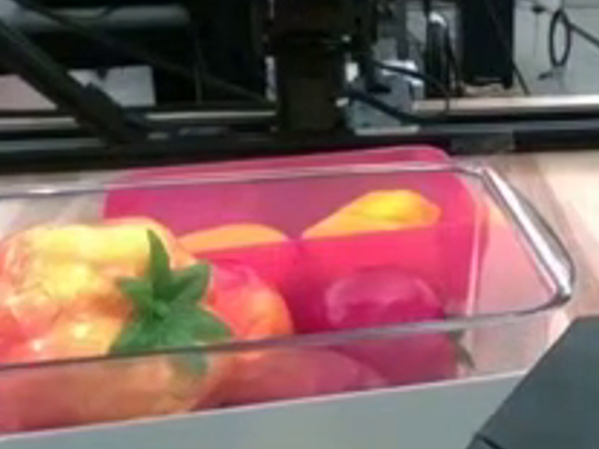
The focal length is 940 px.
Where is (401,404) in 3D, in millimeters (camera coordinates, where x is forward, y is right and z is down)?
(285, 32, 55)

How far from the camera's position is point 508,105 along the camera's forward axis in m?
0.815

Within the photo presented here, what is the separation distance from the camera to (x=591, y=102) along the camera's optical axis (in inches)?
32.24

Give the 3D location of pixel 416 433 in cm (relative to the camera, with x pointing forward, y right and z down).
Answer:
(28.8, 3.6, 6.4)

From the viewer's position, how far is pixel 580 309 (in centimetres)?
49.1

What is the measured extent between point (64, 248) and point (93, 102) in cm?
46.8

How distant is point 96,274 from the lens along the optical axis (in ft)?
0.980

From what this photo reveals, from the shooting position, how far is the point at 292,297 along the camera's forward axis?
1.469 feet

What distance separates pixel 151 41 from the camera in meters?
1.160

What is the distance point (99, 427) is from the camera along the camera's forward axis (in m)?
0.286

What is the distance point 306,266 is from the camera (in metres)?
0.445

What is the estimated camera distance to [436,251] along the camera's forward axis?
451 millimetres

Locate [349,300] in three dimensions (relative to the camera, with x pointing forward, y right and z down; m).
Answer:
(0.388, 0.022, 0.031)
